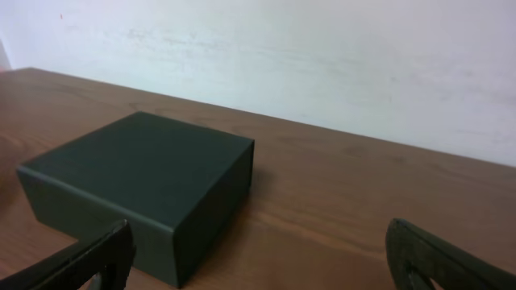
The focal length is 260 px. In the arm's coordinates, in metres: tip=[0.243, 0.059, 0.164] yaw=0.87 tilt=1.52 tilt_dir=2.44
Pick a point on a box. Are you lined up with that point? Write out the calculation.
Box: at (155, 171)
Spot straight below the gripper: below the picture
Offset right in the picture ≈ -0.106 m
Offset up in the picture ≈ 0.166 m
Picture right, in the arm's axes = (cos(yaw), sin(yaw)) = (cos(0.87), sin(0.87)) = (0.645, 0.764)
Picture up, in the arm's axes = (-sin(yaw), cos(yaw)) = (-0.764, 0.645)
Move = offset right × picture right + offset up × picture up = -0.106 × (0.645, 0.764) + 0.166 × (-0.764, 0.645) = (-0.195, 0.026) m
Target = tip + move = (0.243, 0.059) + (-0.195, 0.026) = (0.048, 0.085) m
Distance to move = √((-0.195)² + 0.026²) = 0.197 m
Lined up (within 0.02 m)? 0.197 ≥ 0.02, so no
